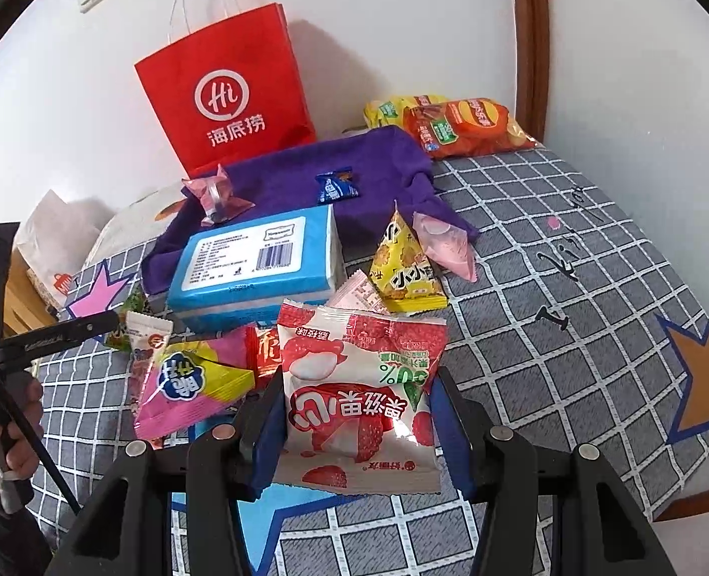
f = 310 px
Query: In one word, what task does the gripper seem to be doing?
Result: Grasping
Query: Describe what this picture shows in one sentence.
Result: A black two-fingered gripper is at a white-and-red packet in front of assorted snack packets, a blue-and-white box, a purple cloth and a red paper bag on a grey checked surface.
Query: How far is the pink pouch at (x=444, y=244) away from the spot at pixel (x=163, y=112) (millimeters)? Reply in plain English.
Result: About 450 mm, straight-line.
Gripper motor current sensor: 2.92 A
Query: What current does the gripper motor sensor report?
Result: 2.92 A
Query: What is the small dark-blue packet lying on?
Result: The purple cloth
